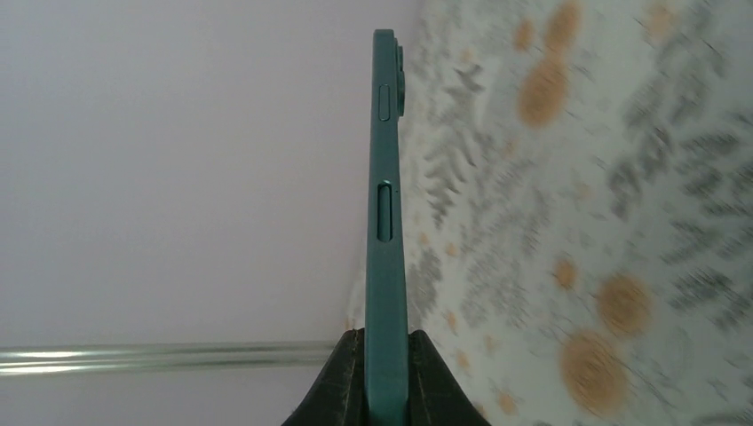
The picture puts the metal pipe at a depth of 21 inches.
